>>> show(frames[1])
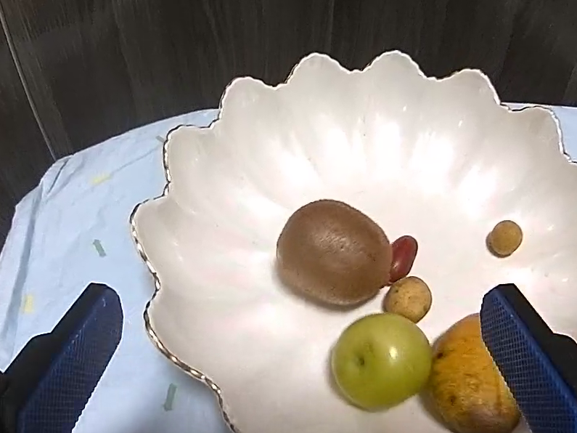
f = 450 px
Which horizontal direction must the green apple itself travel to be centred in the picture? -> left
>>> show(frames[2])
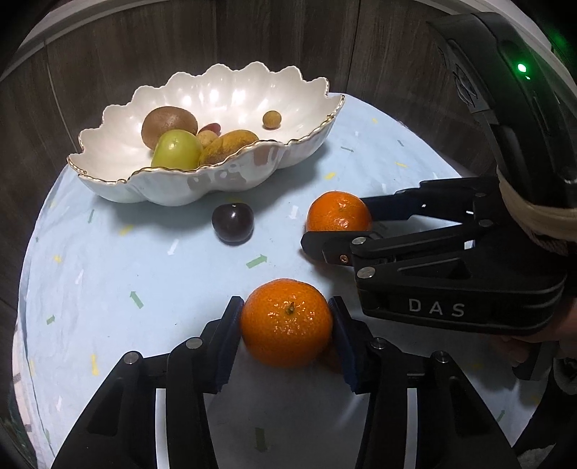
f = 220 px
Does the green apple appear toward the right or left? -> left
